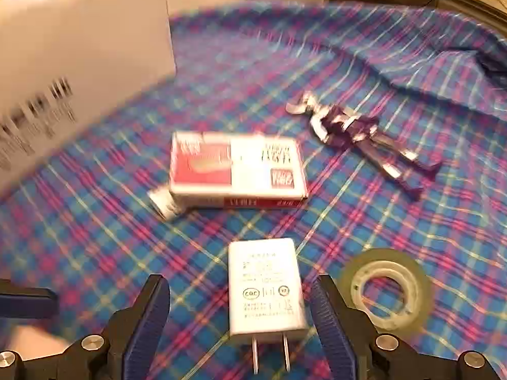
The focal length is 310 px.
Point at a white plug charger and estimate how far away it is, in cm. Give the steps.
Position in the image: (265, 299)
Opposite edges: (229, 308), (302, 303)
Size in pixels = sqrt((302 - 229)**2 + (308 - 303)**2) = 73 px
Actual size ~ 2.9 cm
Depth = focal length * actual size / size in pixels = 310 * 2.9 / 73 = 12.3 cm
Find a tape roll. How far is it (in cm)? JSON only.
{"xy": [376, 262], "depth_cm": 14.1}
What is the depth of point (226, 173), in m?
0.162
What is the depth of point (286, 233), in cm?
16.2
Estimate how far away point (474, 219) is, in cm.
14.8
